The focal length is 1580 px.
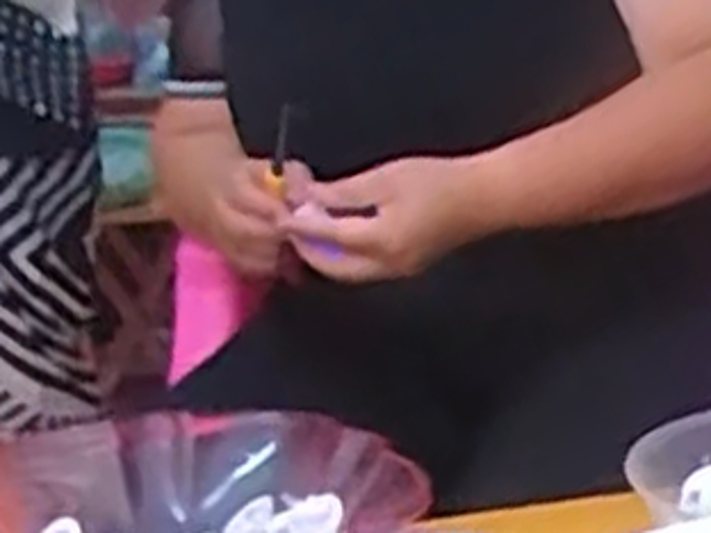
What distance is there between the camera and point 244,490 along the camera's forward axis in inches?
34.41

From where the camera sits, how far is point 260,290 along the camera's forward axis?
120.1 centimetres

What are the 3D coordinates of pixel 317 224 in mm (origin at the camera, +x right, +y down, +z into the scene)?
(-25, -28, 1070)

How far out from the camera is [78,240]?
62.34 inches

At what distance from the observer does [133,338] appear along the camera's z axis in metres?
2.35

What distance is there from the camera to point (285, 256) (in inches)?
44.37

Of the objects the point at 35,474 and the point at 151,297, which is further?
the point at 151,297

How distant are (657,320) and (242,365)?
1.047 feet

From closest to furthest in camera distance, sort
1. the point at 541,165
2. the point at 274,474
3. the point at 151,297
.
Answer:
1. the point at 274,474
2. the point at 541,165
3. the point at 151,297

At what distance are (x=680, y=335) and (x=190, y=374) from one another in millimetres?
394

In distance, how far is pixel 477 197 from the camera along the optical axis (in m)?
1.09

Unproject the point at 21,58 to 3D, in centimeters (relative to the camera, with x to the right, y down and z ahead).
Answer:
(-28.8, -18.1, 141.1)

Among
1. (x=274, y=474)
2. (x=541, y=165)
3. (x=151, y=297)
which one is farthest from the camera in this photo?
(x=151, y=297)

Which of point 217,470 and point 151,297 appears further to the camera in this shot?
point 151,297

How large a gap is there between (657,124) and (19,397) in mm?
741

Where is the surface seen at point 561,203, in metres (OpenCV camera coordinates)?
(0.148, -0.045, 1.125)

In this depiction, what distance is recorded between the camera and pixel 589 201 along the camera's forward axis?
3.705ft

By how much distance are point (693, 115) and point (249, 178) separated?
324mm

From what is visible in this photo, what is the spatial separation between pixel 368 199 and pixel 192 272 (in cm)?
28.2

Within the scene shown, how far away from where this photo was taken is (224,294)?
128.5 cm

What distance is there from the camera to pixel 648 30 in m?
1.09

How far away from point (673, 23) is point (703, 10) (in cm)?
2.6
